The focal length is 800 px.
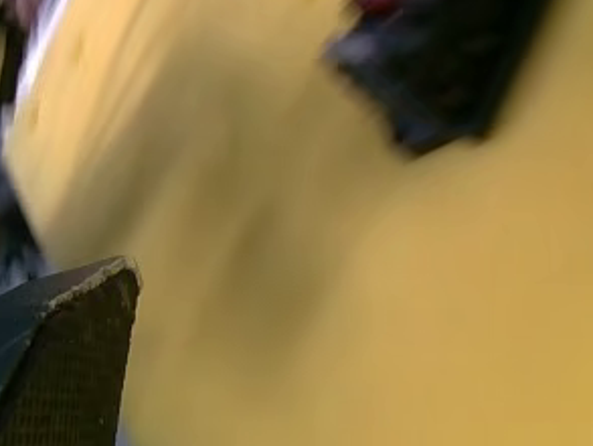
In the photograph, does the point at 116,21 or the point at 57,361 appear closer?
the point at 57,361

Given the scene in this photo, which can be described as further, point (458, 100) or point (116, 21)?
point (116, 21)

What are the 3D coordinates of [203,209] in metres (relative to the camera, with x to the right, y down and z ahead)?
(-0.037, -0.005, 0.325)

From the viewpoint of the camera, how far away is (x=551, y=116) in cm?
19.9

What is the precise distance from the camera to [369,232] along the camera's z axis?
0.783 feet

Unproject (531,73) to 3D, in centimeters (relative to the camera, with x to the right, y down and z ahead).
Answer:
(6.3, -4.0, 20.8)

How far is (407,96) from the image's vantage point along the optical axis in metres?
0.203

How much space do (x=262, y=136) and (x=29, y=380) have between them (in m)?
0.243

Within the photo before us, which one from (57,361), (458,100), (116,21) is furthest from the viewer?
(116,21)

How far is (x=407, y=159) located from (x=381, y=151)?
0.013 metres

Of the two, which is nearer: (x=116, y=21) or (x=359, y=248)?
(x=359, y=248)

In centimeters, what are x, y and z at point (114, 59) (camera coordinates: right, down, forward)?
(-10.5, -9.5, 46.6)

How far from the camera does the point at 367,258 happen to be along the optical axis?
23.6 centimetres

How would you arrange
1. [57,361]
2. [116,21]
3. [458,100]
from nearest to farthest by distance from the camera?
[57,361] → [458,100] → [116,21]

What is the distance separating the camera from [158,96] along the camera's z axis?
40.0 cm

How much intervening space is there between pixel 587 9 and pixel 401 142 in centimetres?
6.1

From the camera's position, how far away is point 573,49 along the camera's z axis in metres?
0.200

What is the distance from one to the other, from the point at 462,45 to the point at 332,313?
87 mm

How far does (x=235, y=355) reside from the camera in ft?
0.884

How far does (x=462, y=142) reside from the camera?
8.60 inches

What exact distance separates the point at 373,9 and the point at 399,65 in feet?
0.062

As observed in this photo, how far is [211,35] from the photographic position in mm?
374

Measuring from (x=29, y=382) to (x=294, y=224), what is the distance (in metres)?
0.203
